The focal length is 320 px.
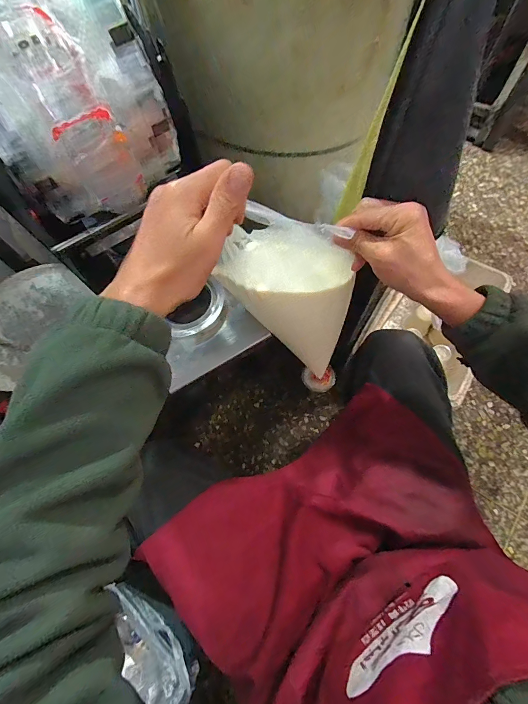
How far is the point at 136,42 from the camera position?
0.235 metres

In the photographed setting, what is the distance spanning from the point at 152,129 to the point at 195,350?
30.8cm

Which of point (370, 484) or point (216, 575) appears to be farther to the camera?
point (370, 484)

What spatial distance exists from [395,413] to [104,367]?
0.451m

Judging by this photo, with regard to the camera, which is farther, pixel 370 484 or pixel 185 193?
pixel 370 484

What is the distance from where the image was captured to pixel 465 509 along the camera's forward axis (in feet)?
1.490

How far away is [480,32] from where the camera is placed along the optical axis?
0.252 meters

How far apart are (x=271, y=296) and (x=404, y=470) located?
332 mm

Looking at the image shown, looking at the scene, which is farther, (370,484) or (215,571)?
(370,484)

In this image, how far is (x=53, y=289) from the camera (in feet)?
1.856

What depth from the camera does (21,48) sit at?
21.2cm

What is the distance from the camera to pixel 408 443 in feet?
1.645

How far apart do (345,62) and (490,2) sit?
0.936 feet

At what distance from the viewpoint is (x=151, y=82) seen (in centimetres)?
25.1

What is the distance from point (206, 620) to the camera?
0.414m

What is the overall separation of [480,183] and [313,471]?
54.96 inches

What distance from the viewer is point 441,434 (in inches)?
20.30

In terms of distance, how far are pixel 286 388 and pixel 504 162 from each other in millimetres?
1344

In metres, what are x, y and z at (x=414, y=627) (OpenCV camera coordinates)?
(0.127, 0.233, 0.270)

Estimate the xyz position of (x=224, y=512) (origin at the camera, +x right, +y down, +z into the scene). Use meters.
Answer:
(-0.056, 0.229, 0.456)

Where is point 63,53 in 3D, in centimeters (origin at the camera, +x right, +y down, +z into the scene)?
(-13.9, -20.7, 22.1)

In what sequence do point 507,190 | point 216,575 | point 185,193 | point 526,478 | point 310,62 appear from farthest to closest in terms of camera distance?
point 507,190 → point 526,478 → point 310,62 → point 216,575 → point 185,193

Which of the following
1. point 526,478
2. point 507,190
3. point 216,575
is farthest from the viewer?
point 507,190
